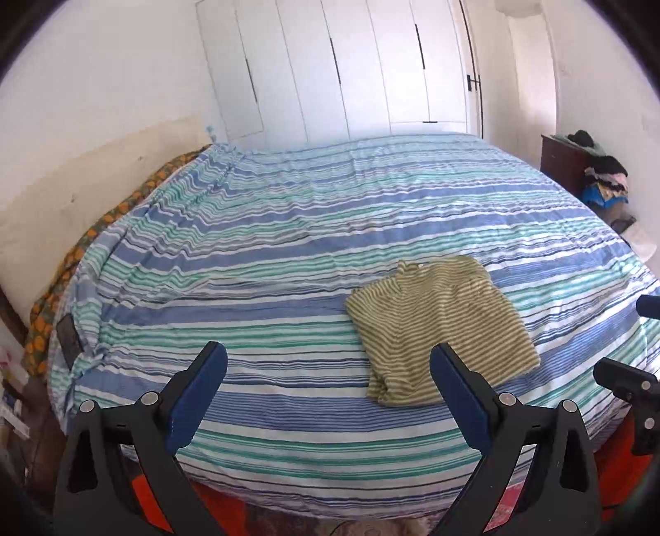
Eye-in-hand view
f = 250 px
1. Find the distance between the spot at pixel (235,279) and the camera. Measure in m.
The depth is 0.583 metres.
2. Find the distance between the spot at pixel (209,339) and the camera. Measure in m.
The depth is 0.444 metres.
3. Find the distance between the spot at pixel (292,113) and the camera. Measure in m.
The depth is 1.951 metres.
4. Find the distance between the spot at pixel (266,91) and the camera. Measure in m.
The depth is 1.819 metres.
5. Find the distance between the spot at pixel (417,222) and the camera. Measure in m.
The depth is 0.671 metres.
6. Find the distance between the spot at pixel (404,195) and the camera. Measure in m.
The depth is 0.819 metres.
